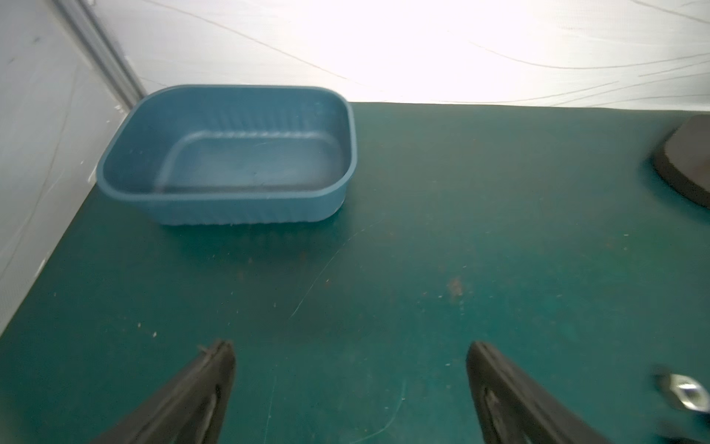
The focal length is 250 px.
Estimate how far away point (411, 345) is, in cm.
21.7
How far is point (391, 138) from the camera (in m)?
0.358
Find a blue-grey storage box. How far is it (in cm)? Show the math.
Pixel: (230, 154)
Opposite edges: (225, 85), (227, 224)
Span in pixels = sqrt((227 - 225)^2 + (224 - 85)^2) = 139 px
Physical span: about 16.7 cm
Depth = focal length * physical span / span in pixels = 250 * 16.7 / 139 = 30.0 cm
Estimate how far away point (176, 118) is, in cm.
31.9
